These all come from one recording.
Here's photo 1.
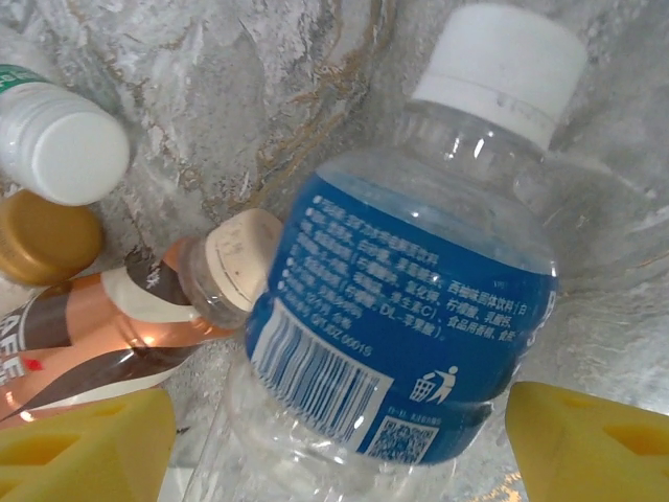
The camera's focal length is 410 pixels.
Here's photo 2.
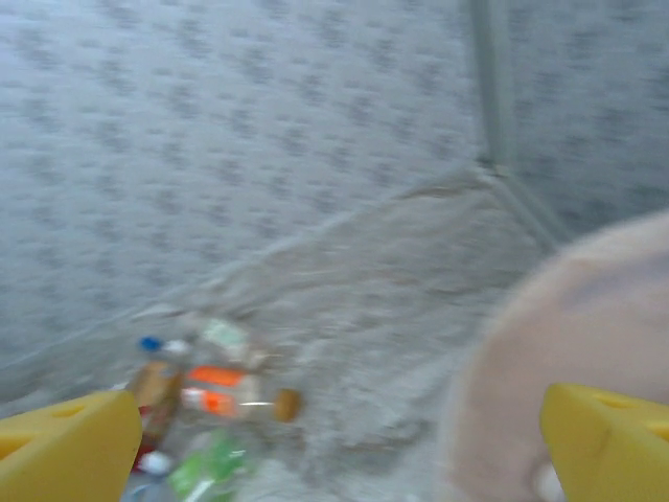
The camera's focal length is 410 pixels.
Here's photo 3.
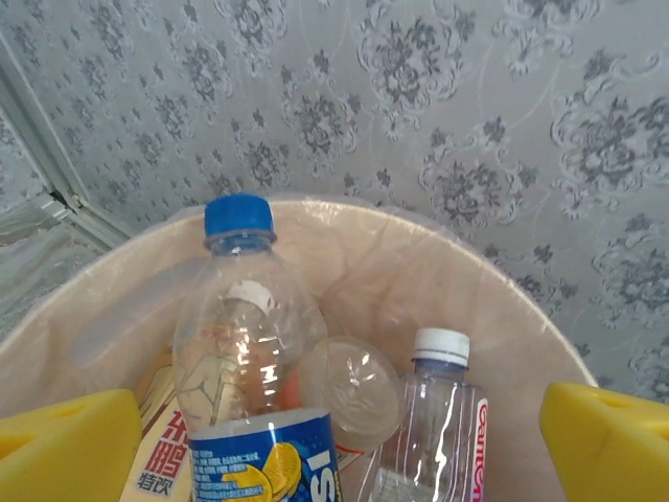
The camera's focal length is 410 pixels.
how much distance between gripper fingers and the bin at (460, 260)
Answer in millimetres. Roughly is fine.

142 millimetres.

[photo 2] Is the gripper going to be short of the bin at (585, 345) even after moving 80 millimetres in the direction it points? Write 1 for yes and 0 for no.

1

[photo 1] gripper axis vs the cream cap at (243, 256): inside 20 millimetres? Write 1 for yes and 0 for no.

0

